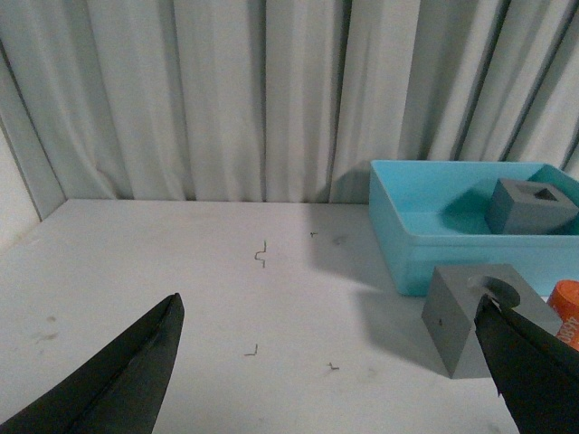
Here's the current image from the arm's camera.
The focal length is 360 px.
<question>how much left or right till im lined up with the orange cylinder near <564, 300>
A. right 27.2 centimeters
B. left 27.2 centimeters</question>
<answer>A.</answer>
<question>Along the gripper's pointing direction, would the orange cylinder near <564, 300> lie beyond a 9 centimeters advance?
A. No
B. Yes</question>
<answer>B.</answer>
